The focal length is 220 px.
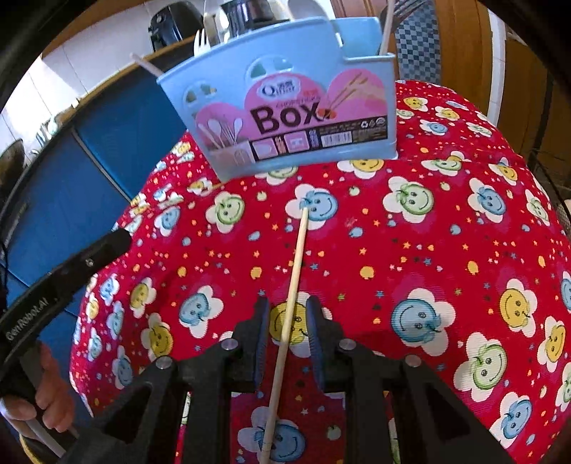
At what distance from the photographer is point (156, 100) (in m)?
0.454

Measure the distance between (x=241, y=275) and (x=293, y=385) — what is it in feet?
0.270

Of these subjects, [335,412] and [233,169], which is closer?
[335,412]

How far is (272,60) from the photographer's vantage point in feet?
0.363

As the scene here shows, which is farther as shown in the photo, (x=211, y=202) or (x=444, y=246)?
(x=211, y=202)

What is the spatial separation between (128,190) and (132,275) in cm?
45.2

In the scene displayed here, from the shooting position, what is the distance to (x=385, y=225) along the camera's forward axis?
0.457 ft

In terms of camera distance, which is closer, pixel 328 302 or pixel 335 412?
pixel 335 412

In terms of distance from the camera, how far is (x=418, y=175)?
0.474 ft

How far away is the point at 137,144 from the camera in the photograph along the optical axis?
46.2 centimetres

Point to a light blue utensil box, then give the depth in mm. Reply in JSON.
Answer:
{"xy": [285, 107], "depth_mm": 142}

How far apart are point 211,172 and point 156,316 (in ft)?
0.620

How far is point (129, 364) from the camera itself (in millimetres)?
134

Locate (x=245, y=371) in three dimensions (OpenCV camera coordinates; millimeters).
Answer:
(-15, 45, 69)

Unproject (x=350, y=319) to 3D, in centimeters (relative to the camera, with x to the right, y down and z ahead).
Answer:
(3.6, 4.0, 11.4)

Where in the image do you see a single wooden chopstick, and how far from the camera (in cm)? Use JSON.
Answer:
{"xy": [296, 264], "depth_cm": 14.0}

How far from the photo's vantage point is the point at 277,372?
0.350 ft

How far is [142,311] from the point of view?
0.519 ft

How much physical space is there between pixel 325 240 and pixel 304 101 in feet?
0.349
